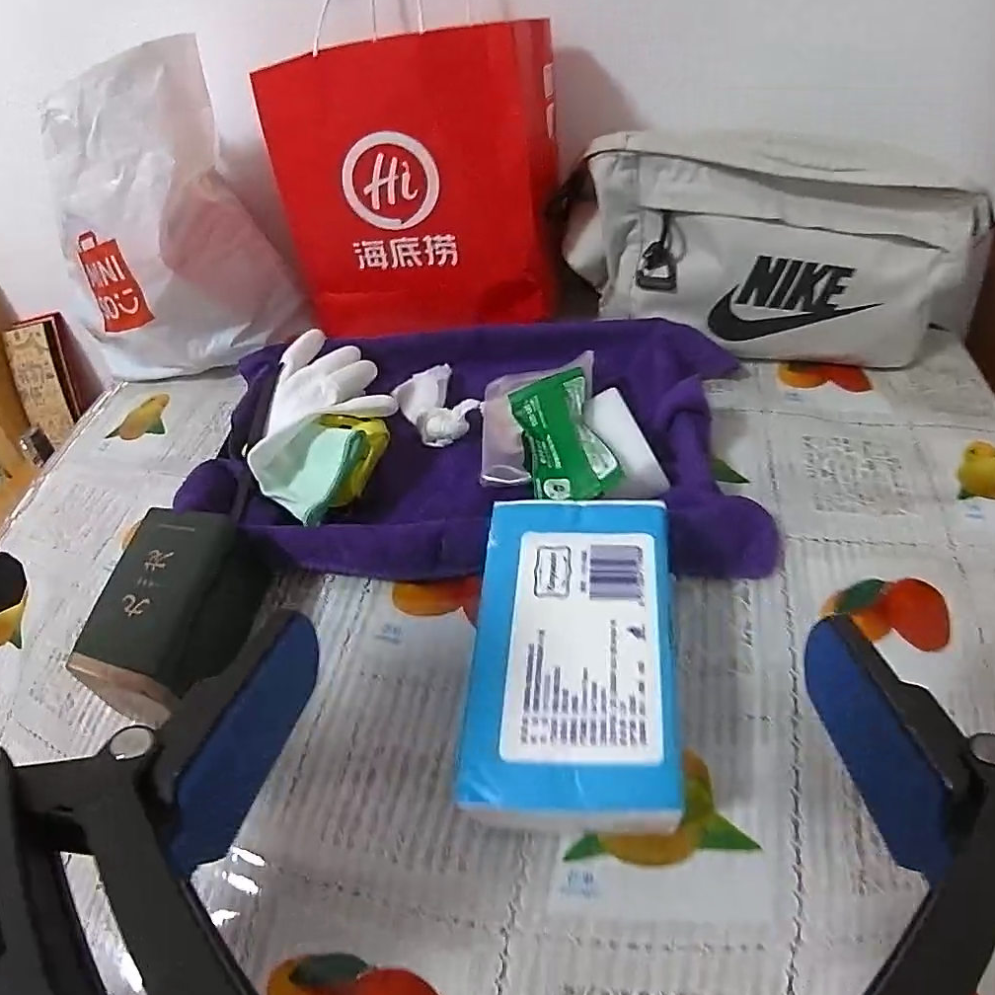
**Question:** Before I do anything, I need to know how wide the blue tissue pack is.
1: 1.6 inches
2: 0.7 inches
3: 3.4 inches
4: 7.3 inches
**Answer:** 3

**Question:** Seen from the camera, which is farther off, the pale green cloth or the blue tissue pack?
1: the blue tissue pack
2: the pale green cloth
**Answer:** 2

**Question:** I'm trying to figure out if the green packet or the dark green box is closer to the camera. Which?
1: the dark green box
2: the green packet
**Answer:** 1

**Question:** Find the distance between the white wad and the camera.
1: 9.1 inches
2: 16.7 inches
**Answer:** 2

